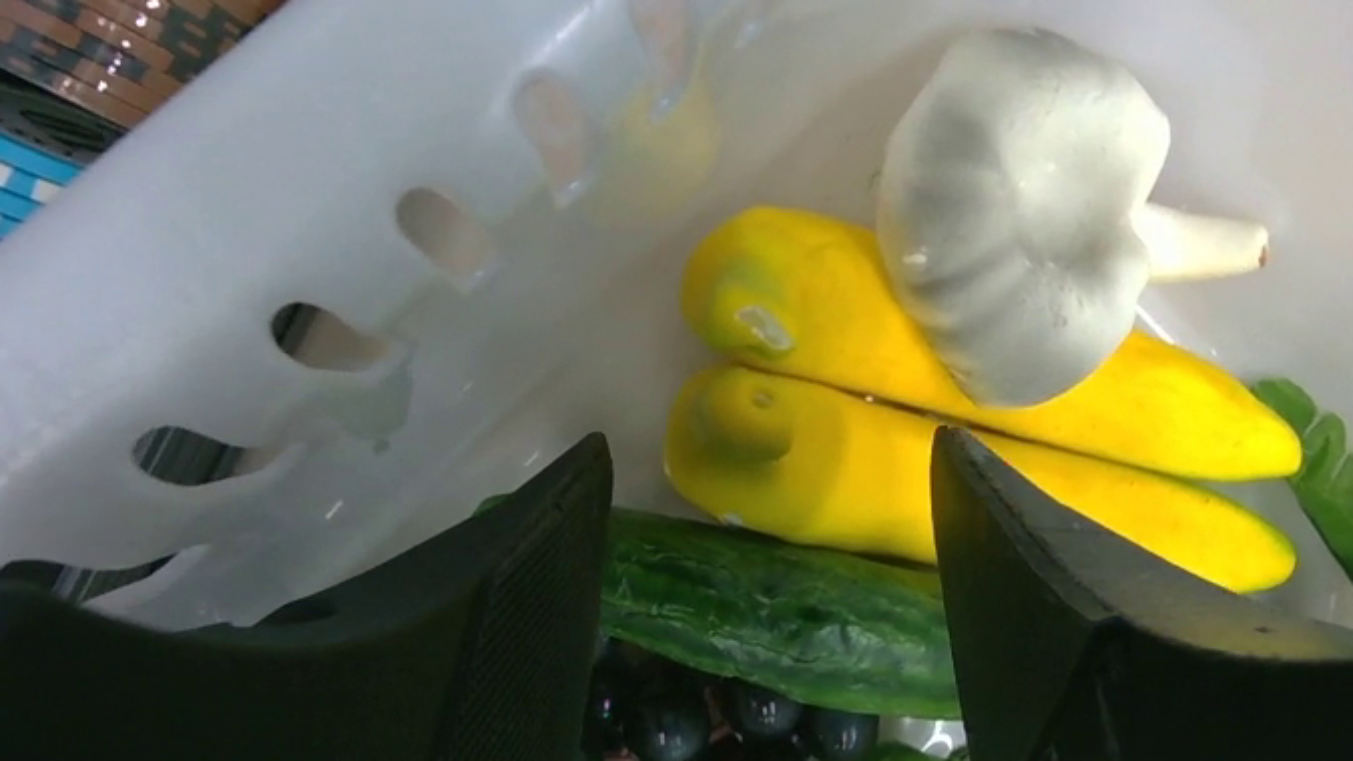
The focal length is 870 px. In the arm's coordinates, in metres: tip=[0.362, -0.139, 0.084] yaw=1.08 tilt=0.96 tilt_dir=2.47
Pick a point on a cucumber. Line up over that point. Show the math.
Cucumber: at (814, 623)
Where the gripper would land: (751, 444)
Gap right in the picture ≈ 0.011 m
Gap up in the picture ≈ -0.034 m
Picture right, in the arm's axes = (cos(yaw), sin(yaw)) = (cos(1.08), sin(1.08)) = (0.471, 0.882)
Picture up, in the arm's axes = (-sin(yaw), cos(yaw)) = (-0.882, 0.471)
Move = gap right * picture right + gap up * picture up = 0.011 * (0.471, 0.882) + (-0.034) * (-0.882, 0.471) = (0.035, -0.006) m
Target = tip + move = (0.362, -0.139) + (0.035, -0.006) = (0.397, -0.145) m
Distance to move = sqrt(0.035^2 + (-0.006)^2) = 0.036 m
Lined up before the move (within 0.02 m)? 0.036 >= 0.02, so no
